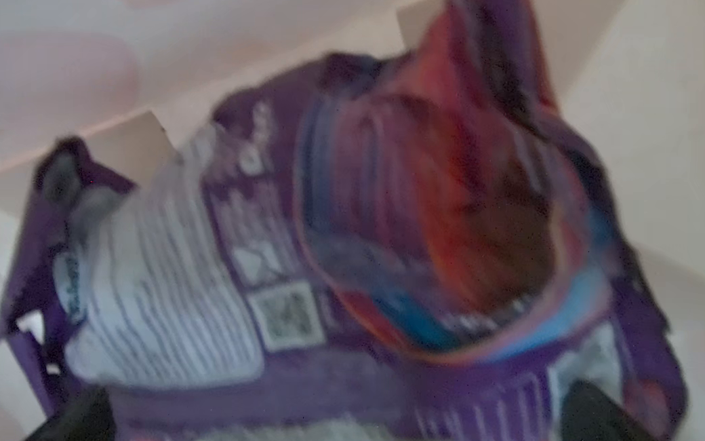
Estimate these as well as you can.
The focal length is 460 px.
Input: Is the spot at (601, 427) less than 0.065 m away from where the picture was taken?
Output: no
Input: From where this photo was taken, how far away is the spot at (70, 404)?
Output: The z-distance from the camera to the spot at (70, 404) is 0.088 m.
Input: How far off is the spot at (601, 427) from the spot at (78, 433)?
Output: The 3D distance between the spot at (78, 433) and the spot at (601, 427) comes to 0.093 m.
Input: depth of the spot at (78, 433)
Output: The spot at (78, 433) is at a depth of 0.087 m.
